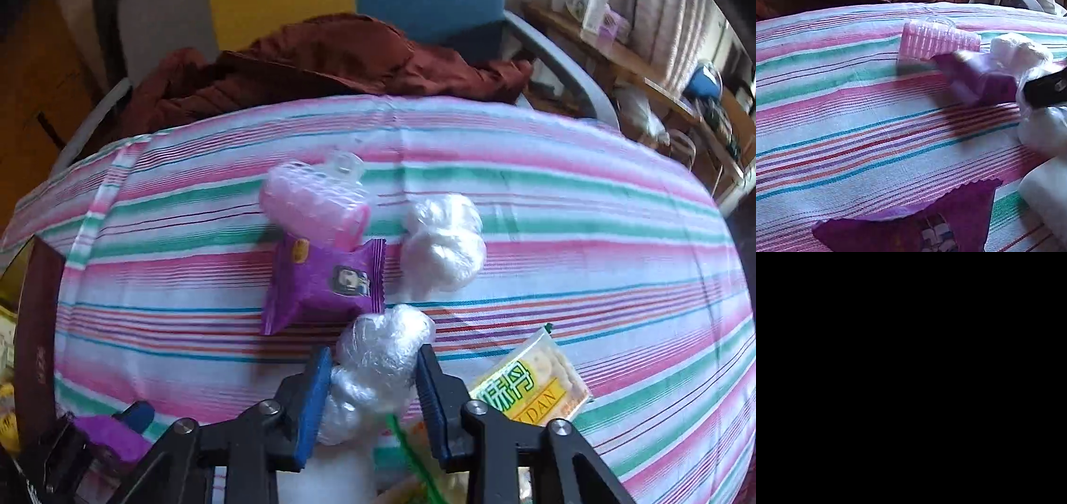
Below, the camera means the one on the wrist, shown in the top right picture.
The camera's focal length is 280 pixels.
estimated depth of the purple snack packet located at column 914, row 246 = 2.9 inches
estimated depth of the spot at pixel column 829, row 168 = 5.7 inches
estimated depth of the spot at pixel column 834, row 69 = 8.4 inches
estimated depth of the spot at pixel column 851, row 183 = 5.5 inches
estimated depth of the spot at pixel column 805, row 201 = 5.0 inches
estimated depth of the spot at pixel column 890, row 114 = 7.2 inches
